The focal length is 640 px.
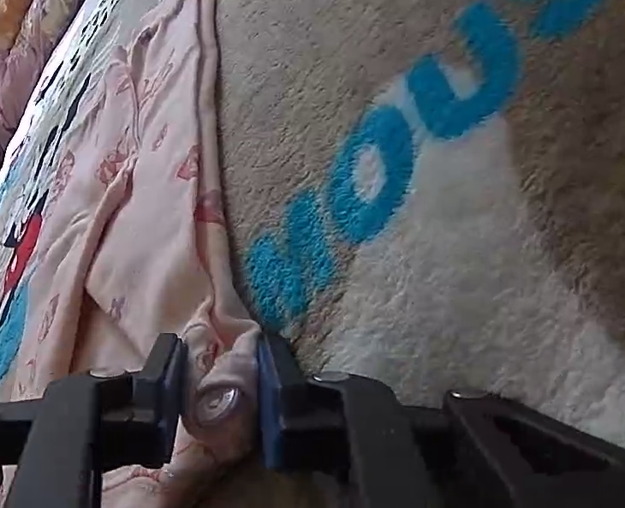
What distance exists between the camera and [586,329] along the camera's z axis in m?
0.08

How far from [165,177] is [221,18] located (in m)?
0.10

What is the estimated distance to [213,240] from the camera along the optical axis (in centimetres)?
16.9

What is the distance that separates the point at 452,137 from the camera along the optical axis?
113 mm

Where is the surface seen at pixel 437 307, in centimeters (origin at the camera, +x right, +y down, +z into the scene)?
(2.0, 0.9, 10.3)

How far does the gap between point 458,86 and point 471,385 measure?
0.190 feet

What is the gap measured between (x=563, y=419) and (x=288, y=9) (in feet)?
0.56

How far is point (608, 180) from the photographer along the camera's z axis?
8.3cm

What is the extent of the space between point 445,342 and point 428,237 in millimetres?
20

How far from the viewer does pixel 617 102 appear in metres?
0.09

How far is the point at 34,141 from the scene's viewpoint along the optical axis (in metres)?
0.80

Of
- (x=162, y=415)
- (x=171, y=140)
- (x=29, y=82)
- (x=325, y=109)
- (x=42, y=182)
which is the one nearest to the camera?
(x=162, y=415)

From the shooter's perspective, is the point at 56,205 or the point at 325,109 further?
the point at 56,205

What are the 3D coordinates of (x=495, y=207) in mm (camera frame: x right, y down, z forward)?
(29, -7, 99)

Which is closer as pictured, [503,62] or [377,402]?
[377,402]

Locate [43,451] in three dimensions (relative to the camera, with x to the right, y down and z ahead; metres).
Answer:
(-0.032, 0.025, 0.070)

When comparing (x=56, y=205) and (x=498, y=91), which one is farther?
(x=56, y=205)

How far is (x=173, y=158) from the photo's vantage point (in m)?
0.21

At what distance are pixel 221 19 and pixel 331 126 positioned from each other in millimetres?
148

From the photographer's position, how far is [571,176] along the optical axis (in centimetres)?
8.9

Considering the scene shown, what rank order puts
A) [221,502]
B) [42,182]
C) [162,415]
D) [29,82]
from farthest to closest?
[29,82]
[42,182]
[221,502]
[162,415]

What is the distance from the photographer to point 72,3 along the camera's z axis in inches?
48.53

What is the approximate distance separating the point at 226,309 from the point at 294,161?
41 millimetres
